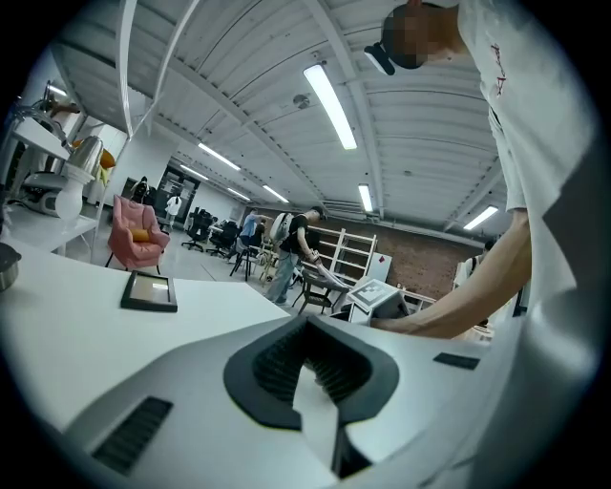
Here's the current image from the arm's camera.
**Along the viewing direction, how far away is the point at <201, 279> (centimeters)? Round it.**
Roughly 194cm from the viewpoint.

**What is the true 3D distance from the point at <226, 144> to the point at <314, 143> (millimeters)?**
About 2279mm, straight-line.

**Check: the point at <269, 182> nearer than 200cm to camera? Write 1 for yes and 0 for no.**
0

